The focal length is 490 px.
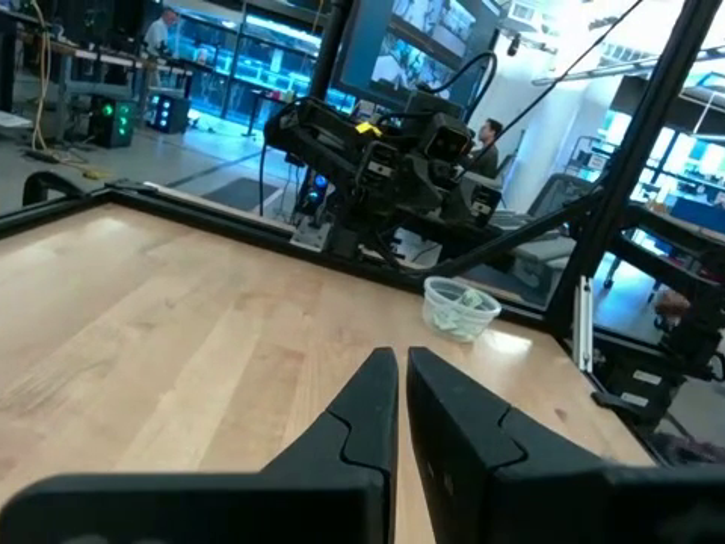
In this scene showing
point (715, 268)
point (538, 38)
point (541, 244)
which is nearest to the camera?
point (715, 268)

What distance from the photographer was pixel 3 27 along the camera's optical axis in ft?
10.865

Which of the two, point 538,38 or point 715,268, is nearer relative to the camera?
point 715,268

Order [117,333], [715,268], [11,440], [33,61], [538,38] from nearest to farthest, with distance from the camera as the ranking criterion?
[11,440]
[117,333]
[715,268]
[33,61]
[538,38]

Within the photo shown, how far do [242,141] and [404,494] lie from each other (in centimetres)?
529.1

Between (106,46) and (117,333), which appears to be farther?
(106,46)

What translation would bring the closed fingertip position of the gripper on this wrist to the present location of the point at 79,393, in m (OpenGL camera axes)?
(-0.205, -0.064, -0.224)

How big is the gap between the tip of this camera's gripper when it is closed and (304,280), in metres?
0.574

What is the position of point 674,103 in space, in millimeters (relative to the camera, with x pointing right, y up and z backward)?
(425, 230, -671)

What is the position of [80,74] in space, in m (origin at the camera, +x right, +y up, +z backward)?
(-2.543, 1.782, -4.349)

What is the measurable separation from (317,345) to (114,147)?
4915mm

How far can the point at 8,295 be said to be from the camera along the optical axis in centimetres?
41.7

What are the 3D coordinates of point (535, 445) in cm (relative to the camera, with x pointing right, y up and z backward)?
(2.2, -2.2, -6.3)

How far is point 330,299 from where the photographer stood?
2.097ft

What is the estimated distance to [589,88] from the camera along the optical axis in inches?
177.36

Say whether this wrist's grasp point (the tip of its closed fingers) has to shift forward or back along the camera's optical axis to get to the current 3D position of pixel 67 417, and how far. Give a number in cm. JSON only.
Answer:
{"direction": "forward", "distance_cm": 20.0}

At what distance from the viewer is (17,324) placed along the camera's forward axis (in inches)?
15.18

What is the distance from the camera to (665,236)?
758mm

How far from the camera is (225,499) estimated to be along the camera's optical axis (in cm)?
3.4

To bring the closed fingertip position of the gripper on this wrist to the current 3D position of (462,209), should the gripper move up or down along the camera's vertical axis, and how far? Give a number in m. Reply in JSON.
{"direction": "up", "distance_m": 0.093}

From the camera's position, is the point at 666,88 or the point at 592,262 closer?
the point at 666,88

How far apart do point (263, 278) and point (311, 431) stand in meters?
0.583

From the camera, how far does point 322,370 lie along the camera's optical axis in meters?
0.465

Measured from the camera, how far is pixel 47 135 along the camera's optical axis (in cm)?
425.2

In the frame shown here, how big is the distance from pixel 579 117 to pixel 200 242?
4676 mm

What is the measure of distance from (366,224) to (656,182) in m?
4.756

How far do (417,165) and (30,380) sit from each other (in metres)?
0.420
